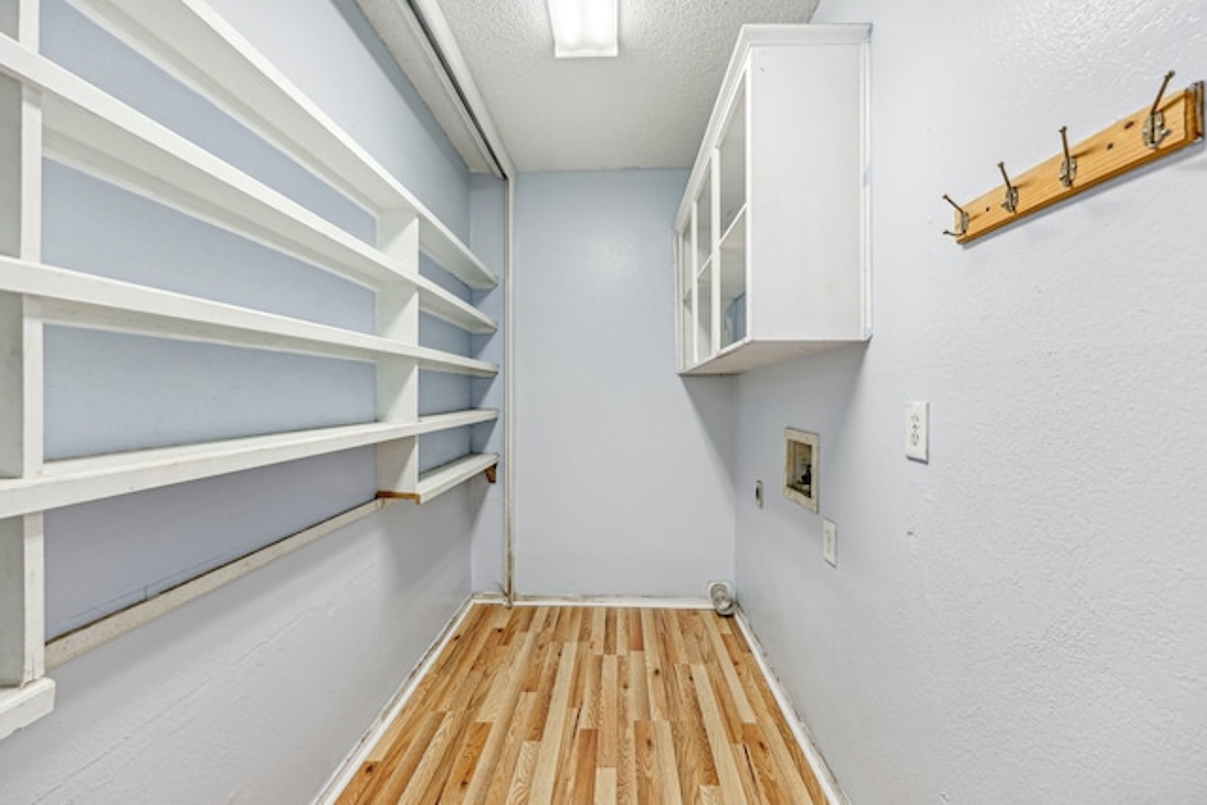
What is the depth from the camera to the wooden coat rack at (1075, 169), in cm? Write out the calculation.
Opposite edges: (944, 233), (1206, 100)
Physical size across the view ≈ 38.0 cm
Apparent size = √((1206 - 944)² + (233 - 100)²) = 294 px
Focal length ≈ 500 px
Depth = focal length · physical size / apparent size = 500 · 38.0 / 294 = 64.6 cm
